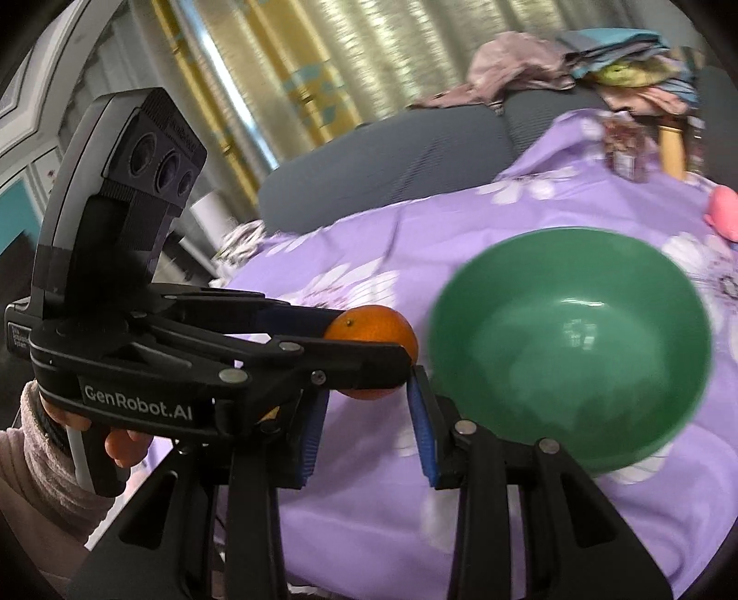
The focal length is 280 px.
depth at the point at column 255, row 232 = 88 cm.
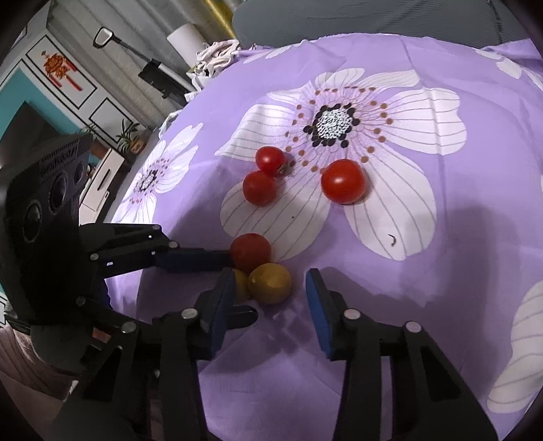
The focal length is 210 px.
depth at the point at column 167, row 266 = 13 cm.
